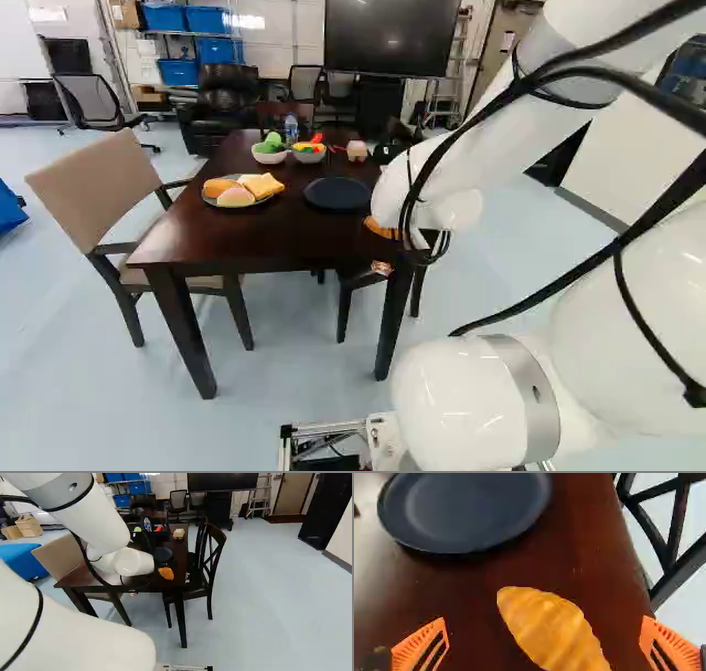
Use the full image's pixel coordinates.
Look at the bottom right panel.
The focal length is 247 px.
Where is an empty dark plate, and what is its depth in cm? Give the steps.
Position in the image: (466, 500)
Endpoints: (377, 509), (551, 487)
Size in pixels = √((551 − 377)² + (509 − 487)²) = 175 px
Physical size ≈ 25.4 cm
Distance from the camera = focal length × physical size ÷ size in pixels = 247 × 25.4 ÷ 175 = 35.9 cm
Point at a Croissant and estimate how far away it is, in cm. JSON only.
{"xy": [555, 639], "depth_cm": 21.7}
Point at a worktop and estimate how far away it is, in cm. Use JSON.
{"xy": [410, 575], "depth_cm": 30.7}
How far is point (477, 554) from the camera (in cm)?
32.4
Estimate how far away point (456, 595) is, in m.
0.29
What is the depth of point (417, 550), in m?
0.31
